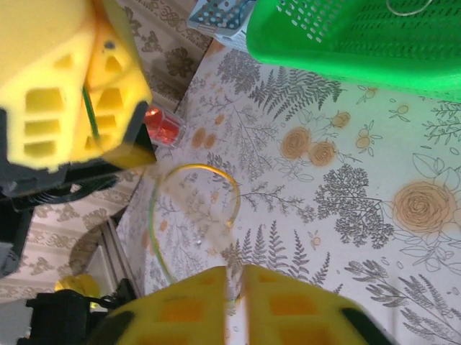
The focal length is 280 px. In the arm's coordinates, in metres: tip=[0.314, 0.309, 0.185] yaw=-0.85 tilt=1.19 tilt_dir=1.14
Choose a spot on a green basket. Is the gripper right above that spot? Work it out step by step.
Green basket: at (353, 41)
Where the gripper would land: (409, 313)
Offset right in the picture ≈ 0.035 m (measured in the arm's xy plane; from this camera angle, the point appears left of the landing spot)
Offset up in the picture ≈ 0.263 m
Picture right, in the arm's axes = (cos(yaw), sin(yaw)) = (cos(-0.85), sin(-0.85)) = (0.660, -0.751)
Picture up, in the arm's axes = (-sin(yaw), cos(yaw)) = (0.751, 0.660)
Move = offset right × picture right + offset up × picture up = 0.035 × (0.660, -0.751) + 0.263 × (0.751, 0.660) = (0.221, 0.147) m
Target = tip + move = (0.314, 0.309) + (0.221, 0.147) = (0.535, 0.456) m
Distance to move = √(0.221² + 0.147²) = 0.265 m
Lined up (within 0.02 m)? 0.265 ≥ 0.02, so no
